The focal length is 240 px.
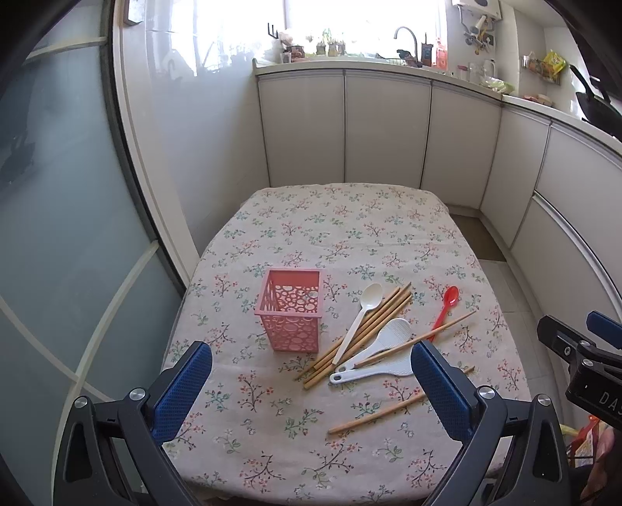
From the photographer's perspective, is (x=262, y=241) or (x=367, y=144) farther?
(x=367, y=144)

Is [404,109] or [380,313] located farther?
[404,109]

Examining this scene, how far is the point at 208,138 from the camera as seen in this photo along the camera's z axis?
2.036 feet

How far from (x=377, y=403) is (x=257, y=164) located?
1.090 metres

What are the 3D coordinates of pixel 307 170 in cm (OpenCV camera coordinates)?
(-2.4, -53.0, 115.9)

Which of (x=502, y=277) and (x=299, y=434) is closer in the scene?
(x=299, y=434)

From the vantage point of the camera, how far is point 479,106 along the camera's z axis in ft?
2.389

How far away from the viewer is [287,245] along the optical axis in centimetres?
52.5

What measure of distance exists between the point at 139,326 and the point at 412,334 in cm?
44.1

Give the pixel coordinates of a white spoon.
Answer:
(359,316)

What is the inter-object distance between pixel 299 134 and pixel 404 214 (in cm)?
73.6

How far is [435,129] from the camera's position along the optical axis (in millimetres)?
886

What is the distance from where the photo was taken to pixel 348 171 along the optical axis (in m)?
1.130

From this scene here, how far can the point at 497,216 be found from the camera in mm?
938

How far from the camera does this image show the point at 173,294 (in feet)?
1.345

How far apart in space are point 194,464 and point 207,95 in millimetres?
892

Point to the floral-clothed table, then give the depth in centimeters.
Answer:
(341, 217), 59.7 centimeters

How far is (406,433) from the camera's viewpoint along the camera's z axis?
9.54 inches

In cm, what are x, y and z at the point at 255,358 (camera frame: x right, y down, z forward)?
(-8.4, 12.6, 33.2)

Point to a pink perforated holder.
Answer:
(291, 311)
